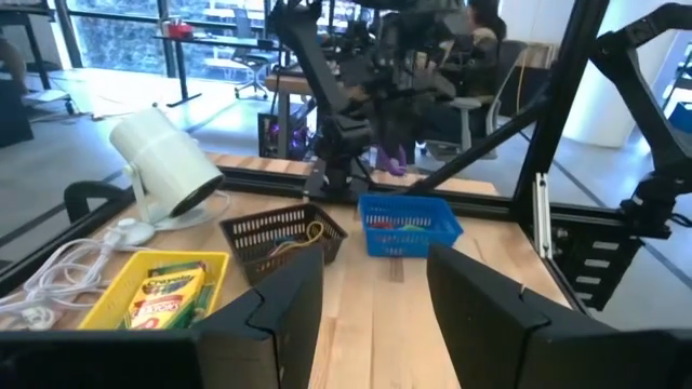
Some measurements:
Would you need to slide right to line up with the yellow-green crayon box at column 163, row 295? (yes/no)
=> no
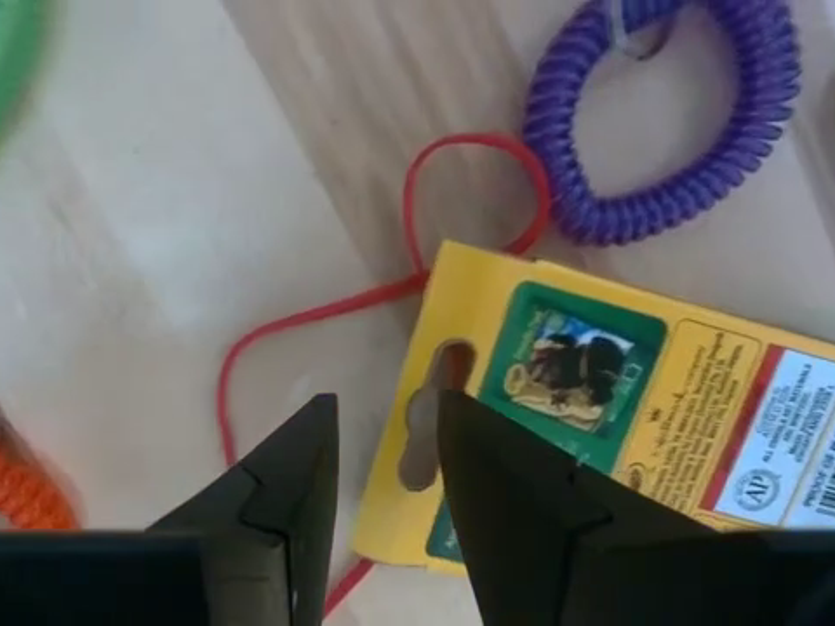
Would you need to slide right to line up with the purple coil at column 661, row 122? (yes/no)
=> yes
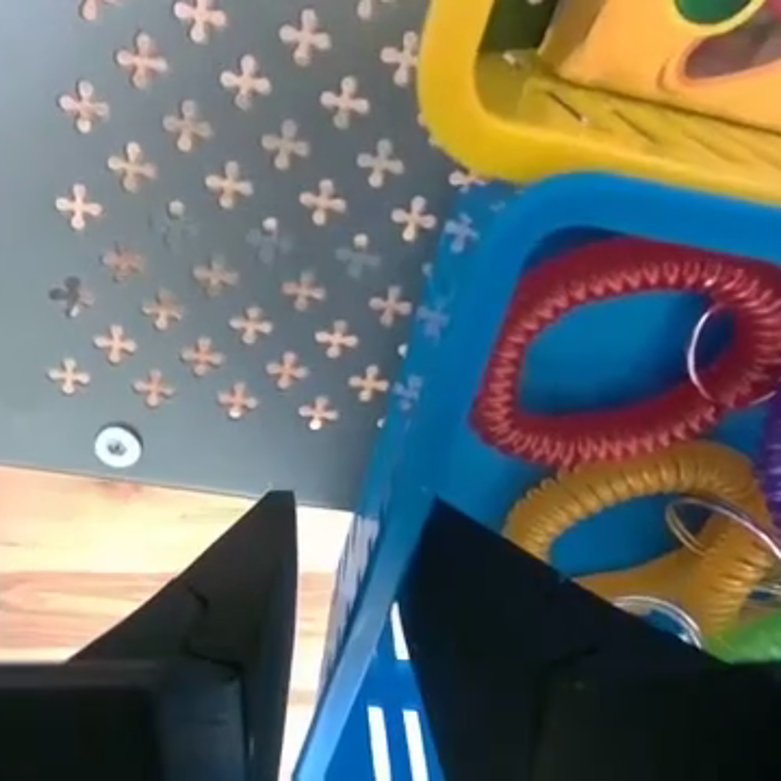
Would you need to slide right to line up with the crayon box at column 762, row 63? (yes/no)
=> yes
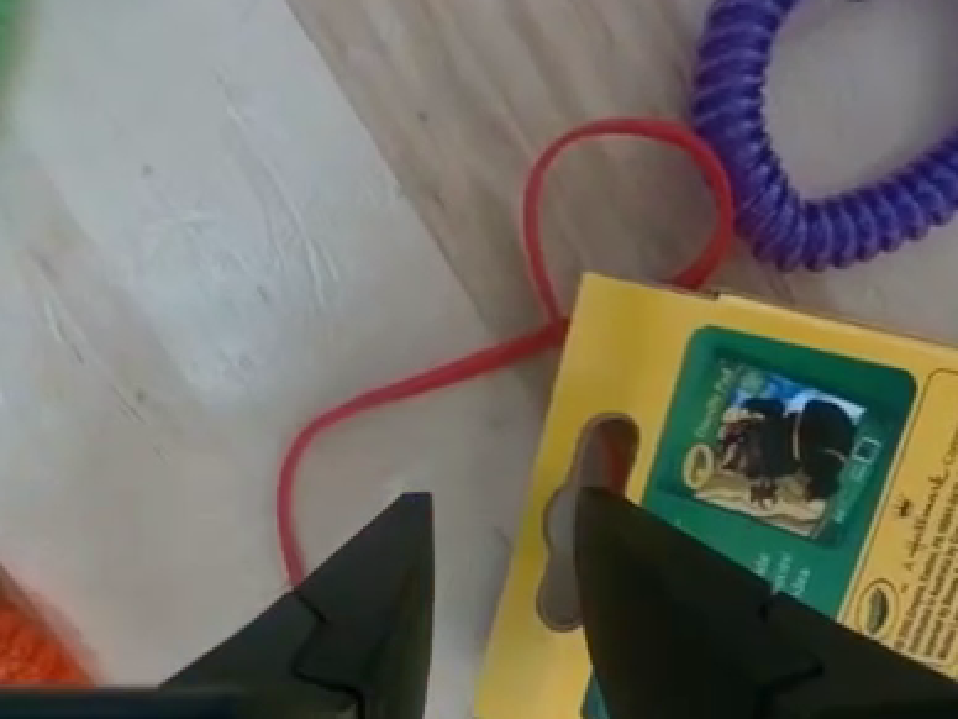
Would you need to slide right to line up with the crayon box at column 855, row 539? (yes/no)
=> yes
